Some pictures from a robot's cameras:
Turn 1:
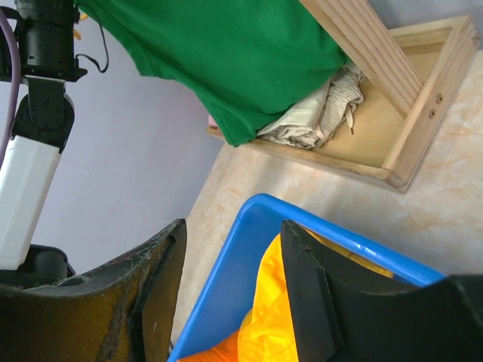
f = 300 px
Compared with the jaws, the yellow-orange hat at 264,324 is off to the right.
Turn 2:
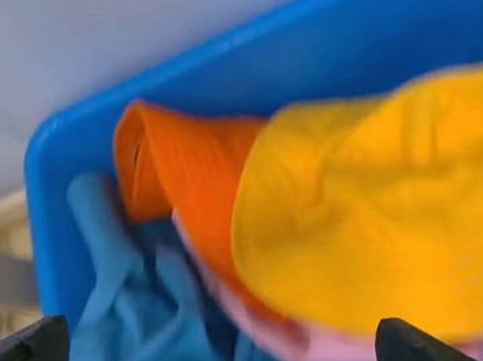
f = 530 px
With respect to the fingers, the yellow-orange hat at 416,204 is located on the right.
